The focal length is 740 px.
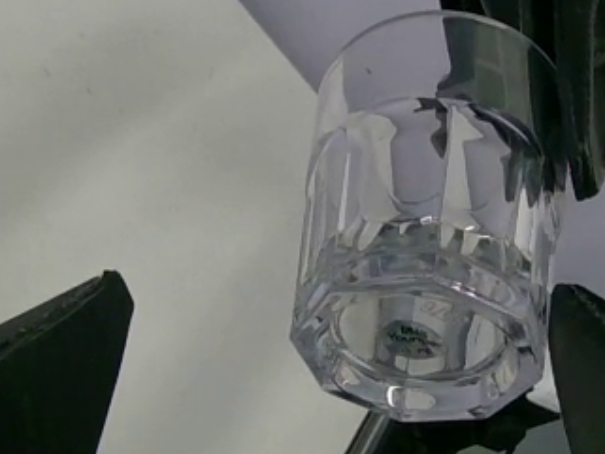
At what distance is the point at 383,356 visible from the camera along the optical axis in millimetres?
144

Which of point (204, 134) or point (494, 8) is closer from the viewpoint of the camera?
point (494, 8)

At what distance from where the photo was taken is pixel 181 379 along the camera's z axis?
1.856 ft

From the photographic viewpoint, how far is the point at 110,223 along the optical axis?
0.590 metres

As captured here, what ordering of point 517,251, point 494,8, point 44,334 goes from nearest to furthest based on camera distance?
point 44,334
point 517,251
point 494,8

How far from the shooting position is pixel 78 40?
2.153 ft

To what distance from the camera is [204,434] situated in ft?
1.825

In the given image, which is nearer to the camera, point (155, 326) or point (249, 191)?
point (155, 326)

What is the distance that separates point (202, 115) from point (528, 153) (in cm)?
58.7

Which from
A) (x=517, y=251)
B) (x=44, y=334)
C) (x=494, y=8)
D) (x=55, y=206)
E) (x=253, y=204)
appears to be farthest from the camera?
(x=253, y=204)

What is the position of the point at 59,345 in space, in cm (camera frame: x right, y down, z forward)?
(-3.8, 1.9, 12.1)

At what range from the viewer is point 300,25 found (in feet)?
2.849

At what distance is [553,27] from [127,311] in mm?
117

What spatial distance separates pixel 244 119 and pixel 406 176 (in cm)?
61.6

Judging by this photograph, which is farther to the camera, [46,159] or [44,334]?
[46,159]

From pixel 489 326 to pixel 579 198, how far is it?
0.040 metres

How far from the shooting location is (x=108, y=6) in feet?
2.294

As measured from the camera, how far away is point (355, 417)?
660 mm

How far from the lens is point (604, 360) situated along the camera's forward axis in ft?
0.366

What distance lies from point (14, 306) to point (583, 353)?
456 mm

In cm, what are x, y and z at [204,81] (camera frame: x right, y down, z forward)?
(-9.5, -14.4, 73.6)

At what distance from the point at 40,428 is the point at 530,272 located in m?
0.089

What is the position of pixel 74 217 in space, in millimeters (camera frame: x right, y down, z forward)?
(-170, -8, 570)
